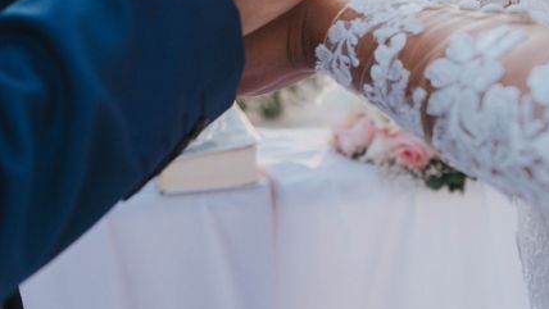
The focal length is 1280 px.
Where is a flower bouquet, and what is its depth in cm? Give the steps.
Location: (393, 149)
Edge pixels: (334, 122), (464, 186)
Apparent size = √((464 − 334)² + (186 − 122)²) = 145 px
Actual size ≈ 19.0 cm
Distance = focal length × actual size / apparent size = 1280 × 19.0 / 145 = 167.7 cm
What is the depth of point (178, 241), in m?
1.607
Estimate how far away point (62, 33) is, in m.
0.914
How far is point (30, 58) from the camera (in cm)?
91.5
